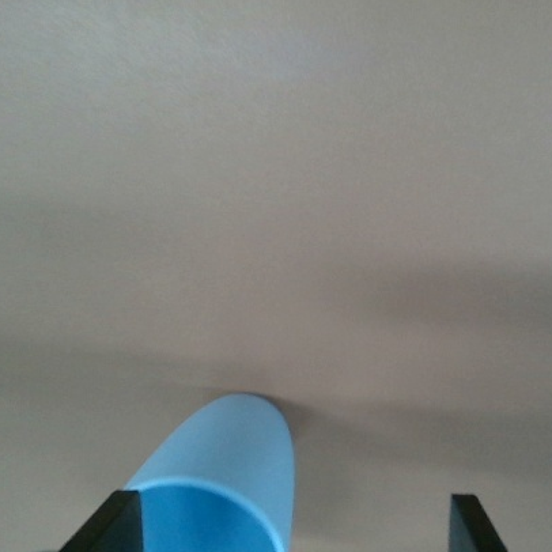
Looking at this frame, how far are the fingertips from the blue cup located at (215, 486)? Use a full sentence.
The Euclidean distance from the gripper fingertips to the blue cup located at (215, 486) is 5.3 cm.
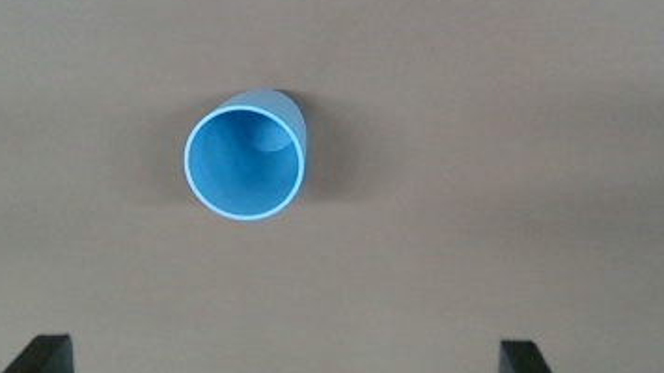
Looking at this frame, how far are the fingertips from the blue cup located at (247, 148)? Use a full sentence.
The Euclidean distance from the gripper fingertips to the blue cup located at (247, 148) is 39.9 cm.
